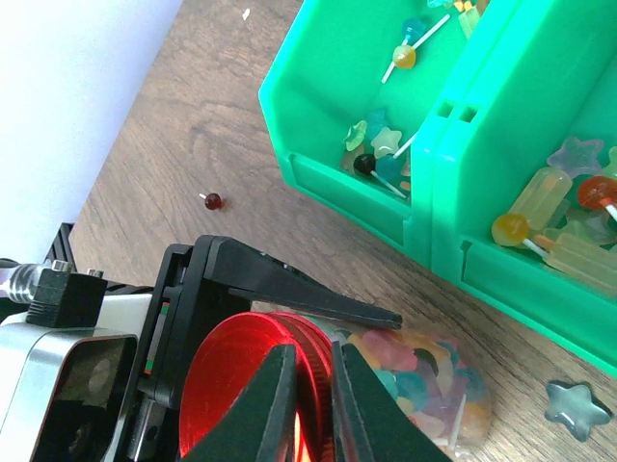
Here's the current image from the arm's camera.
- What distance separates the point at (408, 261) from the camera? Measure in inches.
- ~8.5 in
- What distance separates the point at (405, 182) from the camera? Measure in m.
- ~0.220 m
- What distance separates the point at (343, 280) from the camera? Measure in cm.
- ~24.3 cm
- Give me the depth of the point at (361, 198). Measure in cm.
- ~19.5 cm
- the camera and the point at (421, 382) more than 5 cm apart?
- yes
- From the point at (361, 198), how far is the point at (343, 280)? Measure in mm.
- ~68 mm
